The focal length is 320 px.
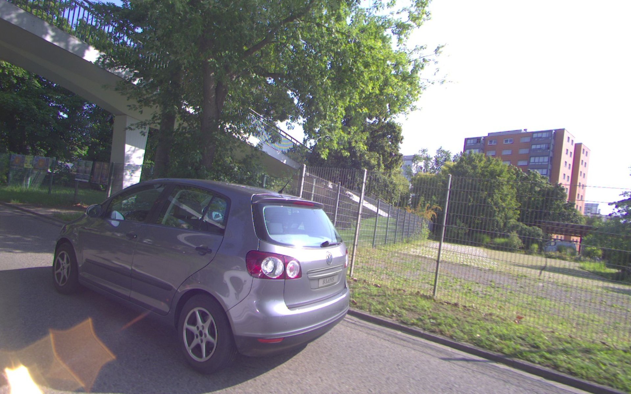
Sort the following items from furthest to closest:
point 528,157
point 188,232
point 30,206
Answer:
point 528,157 > point 30,206 > point 188,232

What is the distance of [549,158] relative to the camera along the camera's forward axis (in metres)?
69.4

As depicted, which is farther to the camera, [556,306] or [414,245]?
[414,245]

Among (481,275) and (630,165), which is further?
(630,165)

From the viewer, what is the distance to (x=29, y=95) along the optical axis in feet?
69.4

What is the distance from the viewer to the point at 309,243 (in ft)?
9.41

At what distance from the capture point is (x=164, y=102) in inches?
330

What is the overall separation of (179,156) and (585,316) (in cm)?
985

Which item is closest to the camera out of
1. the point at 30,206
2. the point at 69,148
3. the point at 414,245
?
the point at 30,206

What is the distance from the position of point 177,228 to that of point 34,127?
83.7 feet

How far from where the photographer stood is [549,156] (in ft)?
228

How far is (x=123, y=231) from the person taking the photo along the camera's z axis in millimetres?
3410

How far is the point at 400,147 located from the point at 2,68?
2591cm

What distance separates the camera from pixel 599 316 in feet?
22.2

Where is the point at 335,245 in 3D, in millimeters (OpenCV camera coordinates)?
(181, 372, 3147)

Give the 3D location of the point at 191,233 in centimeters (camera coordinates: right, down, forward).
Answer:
(-113, 24, 291)

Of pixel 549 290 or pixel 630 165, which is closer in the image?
pixel 549 290

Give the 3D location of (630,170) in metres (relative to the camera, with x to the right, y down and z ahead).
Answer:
(21.89, -2.40, 22.61)

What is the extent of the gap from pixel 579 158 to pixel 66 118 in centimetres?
9681

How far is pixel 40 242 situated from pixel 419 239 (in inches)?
1050

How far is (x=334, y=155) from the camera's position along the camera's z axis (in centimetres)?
2013

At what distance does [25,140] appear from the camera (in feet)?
78.1

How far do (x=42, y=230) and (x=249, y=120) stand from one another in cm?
575
